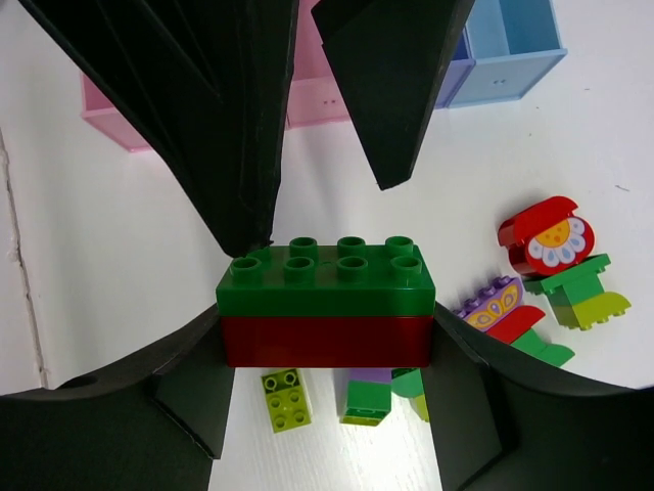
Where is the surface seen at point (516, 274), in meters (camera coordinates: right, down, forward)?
(0.164, 0.022, 0.361)

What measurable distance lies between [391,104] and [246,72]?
0.086 meters

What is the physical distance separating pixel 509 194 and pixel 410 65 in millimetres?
267

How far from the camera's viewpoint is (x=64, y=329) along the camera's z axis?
1.122 feet

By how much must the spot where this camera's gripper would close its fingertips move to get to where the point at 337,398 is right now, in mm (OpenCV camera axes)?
(6, 104, 193)

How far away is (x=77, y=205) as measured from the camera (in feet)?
1.168

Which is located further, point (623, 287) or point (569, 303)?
point (623, 287)

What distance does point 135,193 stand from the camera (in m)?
0.359

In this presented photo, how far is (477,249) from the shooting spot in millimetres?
363

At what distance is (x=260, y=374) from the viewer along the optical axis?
0.342m

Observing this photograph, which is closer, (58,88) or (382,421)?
(382,421)

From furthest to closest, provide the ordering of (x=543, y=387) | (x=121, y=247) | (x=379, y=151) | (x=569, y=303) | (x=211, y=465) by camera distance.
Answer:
(x=121, y=247)
(x=569, y=303)
(x=379, y=151)
(x=211, y=465)
(x=543, y=387)

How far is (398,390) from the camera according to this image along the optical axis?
0.316 m

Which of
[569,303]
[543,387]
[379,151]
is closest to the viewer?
[543,387]

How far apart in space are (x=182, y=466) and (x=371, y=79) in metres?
0.136

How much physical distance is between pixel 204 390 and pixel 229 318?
22mm

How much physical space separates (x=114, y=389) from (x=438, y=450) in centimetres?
9.0

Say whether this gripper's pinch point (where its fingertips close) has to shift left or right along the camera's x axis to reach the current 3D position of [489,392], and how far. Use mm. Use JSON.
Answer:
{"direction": "right", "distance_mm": 34}

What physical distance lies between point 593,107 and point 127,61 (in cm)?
43.0

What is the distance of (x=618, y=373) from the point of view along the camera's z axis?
353 mm

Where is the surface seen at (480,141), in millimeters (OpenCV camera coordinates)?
(137, -102, 376)

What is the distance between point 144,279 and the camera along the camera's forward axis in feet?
1.146

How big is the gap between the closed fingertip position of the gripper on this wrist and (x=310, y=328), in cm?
3.0

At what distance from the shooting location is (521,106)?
0.382 m

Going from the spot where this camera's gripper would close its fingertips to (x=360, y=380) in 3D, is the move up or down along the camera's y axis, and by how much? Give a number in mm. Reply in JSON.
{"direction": "down", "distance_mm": 72}

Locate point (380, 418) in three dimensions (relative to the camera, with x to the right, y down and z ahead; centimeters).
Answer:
(3.5, 12.8, 30.4)

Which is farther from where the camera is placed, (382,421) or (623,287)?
(623,287)
